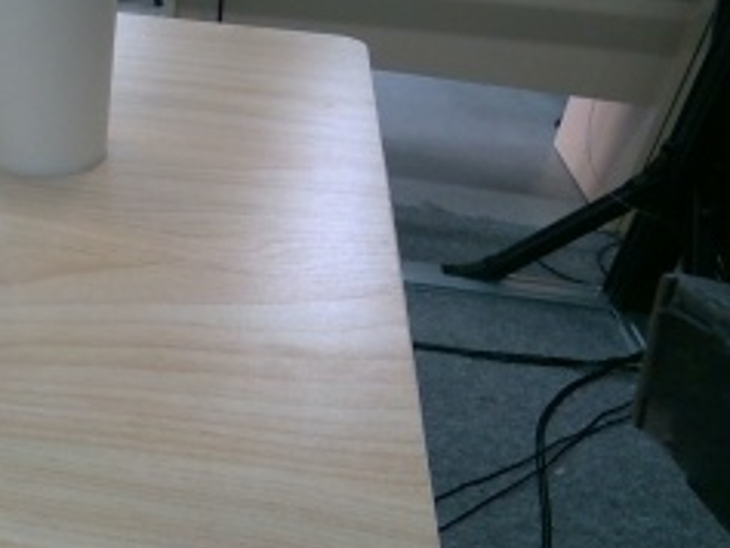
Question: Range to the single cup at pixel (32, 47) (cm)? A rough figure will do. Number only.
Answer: 23

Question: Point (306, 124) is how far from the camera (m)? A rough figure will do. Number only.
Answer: 0.36

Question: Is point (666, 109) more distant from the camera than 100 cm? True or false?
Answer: True

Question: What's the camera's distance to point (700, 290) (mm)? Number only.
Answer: 86

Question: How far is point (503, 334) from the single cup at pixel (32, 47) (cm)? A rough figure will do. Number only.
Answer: 121

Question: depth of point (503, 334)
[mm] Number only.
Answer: 1359

